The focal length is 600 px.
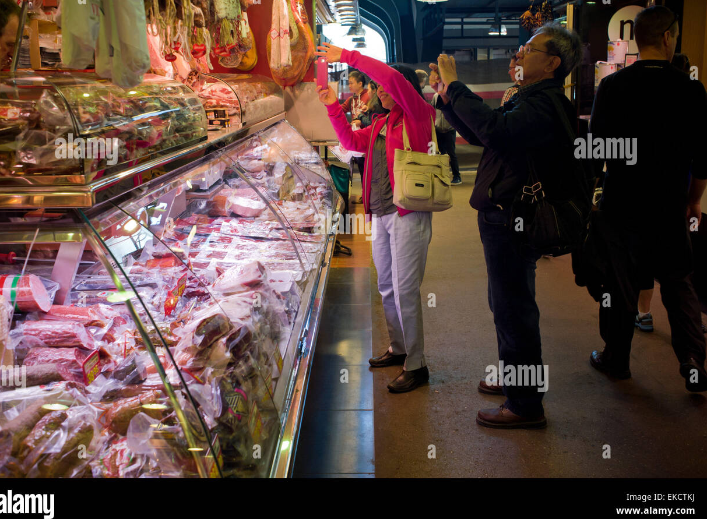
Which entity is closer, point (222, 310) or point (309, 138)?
point (222, 310)

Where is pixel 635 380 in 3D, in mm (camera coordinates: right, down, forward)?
(1606, 687, 3424)

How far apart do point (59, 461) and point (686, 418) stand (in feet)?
9.38

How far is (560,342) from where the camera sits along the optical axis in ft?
13.0

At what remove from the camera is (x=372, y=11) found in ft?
60.7

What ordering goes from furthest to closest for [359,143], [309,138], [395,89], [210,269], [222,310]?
[309,138], [359,143], [395,89], [210,269], [222,310]

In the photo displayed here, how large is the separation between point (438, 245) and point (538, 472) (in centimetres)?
411

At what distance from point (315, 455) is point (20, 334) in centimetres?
151

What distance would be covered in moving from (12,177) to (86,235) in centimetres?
21

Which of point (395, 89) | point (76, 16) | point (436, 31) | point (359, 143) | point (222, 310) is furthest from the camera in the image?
point (436, 31)

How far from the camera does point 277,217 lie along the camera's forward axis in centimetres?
331

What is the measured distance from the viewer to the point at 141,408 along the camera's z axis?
1.59 m

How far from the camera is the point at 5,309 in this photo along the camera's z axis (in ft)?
5.09

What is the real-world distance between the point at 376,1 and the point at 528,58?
55.7 ft

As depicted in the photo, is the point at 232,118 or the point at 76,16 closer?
the point at 76,16

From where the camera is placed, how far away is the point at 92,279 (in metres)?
1.90

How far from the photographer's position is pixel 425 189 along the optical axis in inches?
123

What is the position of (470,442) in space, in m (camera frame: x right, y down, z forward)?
(0.56, 0.88, 2.89)

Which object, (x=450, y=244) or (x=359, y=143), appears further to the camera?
(x=450, y=244)

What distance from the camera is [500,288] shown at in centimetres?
288

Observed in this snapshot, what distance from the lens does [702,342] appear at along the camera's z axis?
3.26m

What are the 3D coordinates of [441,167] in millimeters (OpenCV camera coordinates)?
(477, -500, 3232)

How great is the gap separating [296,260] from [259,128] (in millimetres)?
1031
